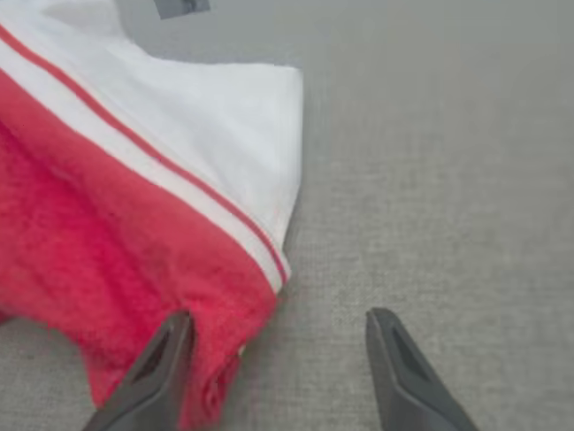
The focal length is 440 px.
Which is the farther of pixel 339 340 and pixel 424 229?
pixel 424 229

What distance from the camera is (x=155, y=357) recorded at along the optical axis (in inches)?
3.36

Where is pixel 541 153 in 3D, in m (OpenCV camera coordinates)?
(0.094, -0.022, 0.169)

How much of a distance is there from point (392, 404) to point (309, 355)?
4.4 centimetres

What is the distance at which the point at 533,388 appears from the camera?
102mm

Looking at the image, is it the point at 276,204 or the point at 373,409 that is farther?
the point at 276,204

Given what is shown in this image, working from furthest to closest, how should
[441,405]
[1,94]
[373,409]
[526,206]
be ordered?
[526,206] > [1,94] > [373,409] > [441,405]

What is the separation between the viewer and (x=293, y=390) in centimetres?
11.3

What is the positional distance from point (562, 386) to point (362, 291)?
0.189 feet

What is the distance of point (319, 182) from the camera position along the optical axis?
178 millimetres

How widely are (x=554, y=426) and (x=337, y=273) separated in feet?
0.24

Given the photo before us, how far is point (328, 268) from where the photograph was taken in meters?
0.14

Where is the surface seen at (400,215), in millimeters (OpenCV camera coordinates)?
(40, 0, 157)

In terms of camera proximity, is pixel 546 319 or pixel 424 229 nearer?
pixel 546 319

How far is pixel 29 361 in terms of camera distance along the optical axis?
13.7 cm

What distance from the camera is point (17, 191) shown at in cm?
12.6

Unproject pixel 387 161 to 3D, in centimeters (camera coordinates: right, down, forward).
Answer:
(4.0, -2.1, 18.0)

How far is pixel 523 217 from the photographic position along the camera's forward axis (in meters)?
0.15

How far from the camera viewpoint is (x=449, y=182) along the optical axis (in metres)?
0.17

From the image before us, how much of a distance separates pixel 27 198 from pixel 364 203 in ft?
0.36

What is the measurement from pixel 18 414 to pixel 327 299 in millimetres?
103

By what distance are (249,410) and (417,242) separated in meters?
0.08

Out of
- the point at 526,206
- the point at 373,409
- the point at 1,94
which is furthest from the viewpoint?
the point at 526,206
